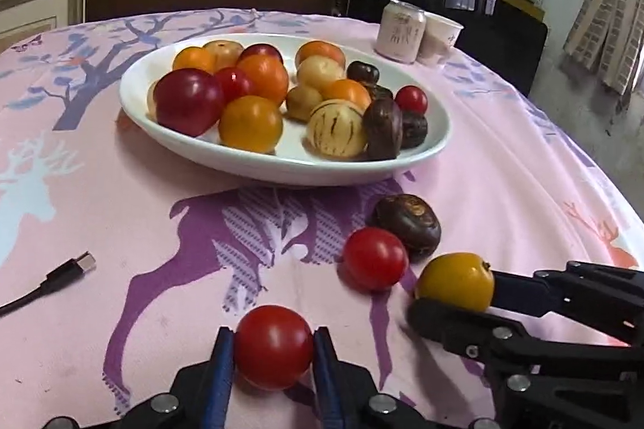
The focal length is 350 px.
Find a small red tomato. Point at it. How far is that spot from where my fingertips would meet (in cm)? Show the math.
Where the fingertips would meet: pixel (271, 344), depth ≈ 13.1 cm
Small red tomato: pixel (272, 343), depth ≈ 11.1 cm
Ahead = object depth − fingertip depth = 11.1 − 13.1 = -2.0 cm
Right of the fingertips ≈ 0.0 cm
Down from the fingertips ≈ -0.5 cm
Total distance = √(ahead² + right² + down²) = √((-2.0)² + 0.0² + (-0.5)²) = 2.1 cm
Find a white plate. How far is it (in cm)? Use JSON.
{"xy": [291, 165], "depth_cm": 16.0}
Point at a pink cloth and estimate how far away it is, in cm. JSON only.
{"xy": [27, 172], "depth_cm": 19.0}
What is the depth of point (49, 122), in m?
0.232
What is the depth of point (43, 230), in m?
0.163
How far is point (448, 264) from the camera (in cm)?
13.6
